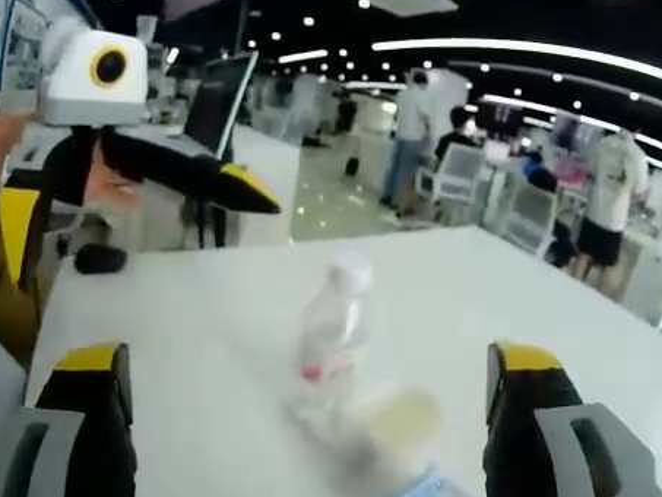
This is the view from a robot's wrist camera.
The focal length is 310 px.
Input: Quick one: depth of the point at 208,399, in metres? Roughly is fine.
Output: 0.3m
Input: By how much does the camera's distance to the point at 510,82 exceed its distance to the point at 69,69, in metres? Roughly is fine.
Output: 4.0m
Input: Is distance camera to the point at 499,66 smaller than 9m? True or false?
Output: true
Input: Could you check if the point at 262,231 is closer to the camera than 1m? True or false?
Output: false
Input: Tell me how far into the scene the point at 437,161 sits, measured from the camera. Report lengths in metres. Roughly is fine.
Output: 2.7m
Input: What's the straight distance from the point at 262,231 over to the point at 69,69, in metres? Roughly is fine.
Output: 2.1m
